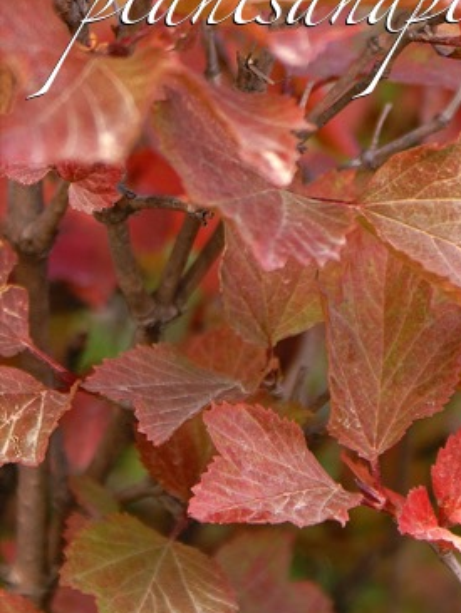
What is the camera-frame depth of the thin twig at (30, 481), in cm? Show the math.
Edge pixels: (33, 188), (33, 598)
True size across the view ≈ 10.1 cm
Apparent size = 598 - 188 = 410 px
Focal length ≈ 3340 px
Depth = focal length × true size / apparent size = 3340 × 10.1 / 410 = 82.3 cm
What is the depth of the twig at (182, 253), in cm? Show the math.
Edge pixels: (200, 215), (166, 306)
True size across the view ≈ 2.3 cm
Apparent size = √((200 - 166)² + (306 - 215)²) = 97 px
Depth = focal length × true size / apparent size = 3340 × 2.3 / 97 = 79.2 cm
